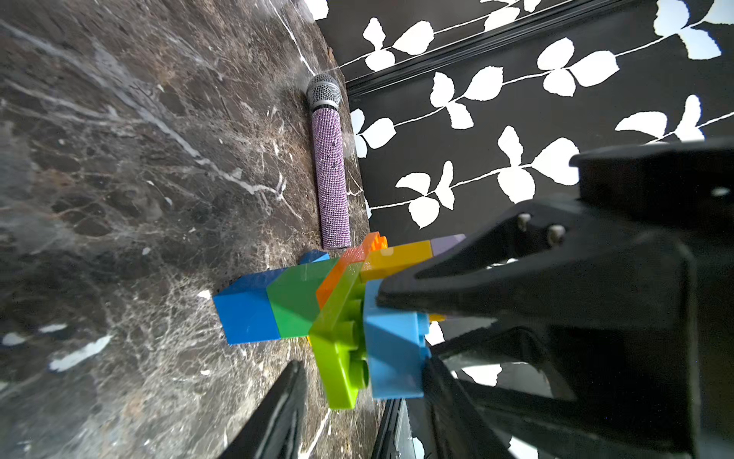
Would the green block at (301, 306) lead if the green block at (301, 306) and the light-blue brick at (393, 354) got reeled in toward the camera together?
no
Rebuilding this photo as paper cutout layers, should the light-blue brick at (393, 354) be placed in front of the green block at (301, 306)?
yes
